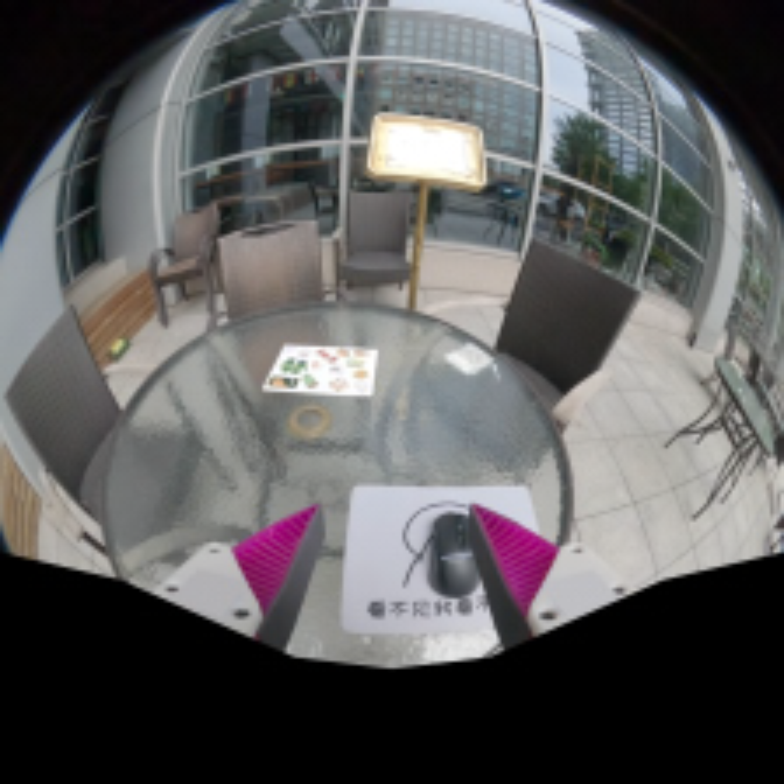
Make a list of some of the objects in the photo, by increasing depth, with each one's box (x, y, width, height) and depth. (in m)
black computer mouse: [427, 511, 53, 87]; 0.298 m
white mouse pad: [343, 486, 196, 148]; 0.310 m
yellow tape ring: [287, 406, 45, 32]; 0.506 m
gold sign stand: [368, 112, 118, 200]; 0.848 m
brown wicker chair: [497, 242, 143, 185]; 1.053 m
brown wicker chair: [217, 220, 109, 102]; 1.259 m
brown wicker chair: [147, 203, 73, 123]; 2.164 m
brown wicker chair: [336, 192, 77, 95]; 2.343 m

